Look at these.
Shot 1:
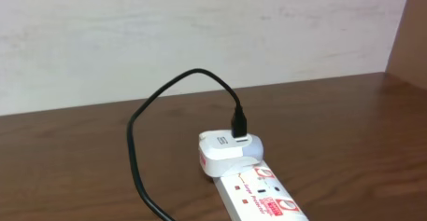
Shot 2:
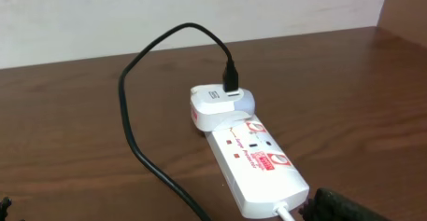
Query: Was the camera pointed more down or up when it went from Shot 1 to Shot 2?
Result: down
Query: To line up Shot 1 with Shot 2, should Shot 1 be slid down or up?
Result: up
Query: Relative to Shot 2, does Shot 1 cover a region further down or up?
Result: up
